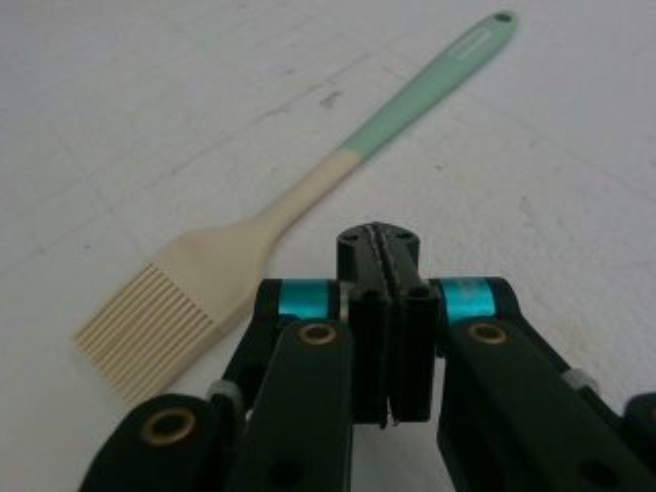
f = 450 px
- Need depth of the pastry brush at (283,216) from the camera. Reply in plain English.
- The camera is 5.5 inches from the pastry brush at (283,216).
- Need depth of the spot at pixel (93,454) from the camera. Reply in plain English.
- The camera is 4.1 inches from the spot at pixel (93,454).
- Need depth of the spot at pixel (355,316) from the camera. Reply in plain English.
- The camera is 3.0 inches from the spot at pixel (355,316).
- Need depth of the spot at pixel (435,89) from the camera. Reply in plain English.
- The camera is 6.6 inches from the spot at pixel (435,89).
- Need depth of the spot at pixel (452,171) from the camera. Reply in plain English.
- The camera is 5.7 inches from the spot at pixel (452,171).
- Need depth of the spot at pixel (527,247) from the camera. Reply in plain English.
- The camera is 5.0 inches from the spot at pixel (527,247).
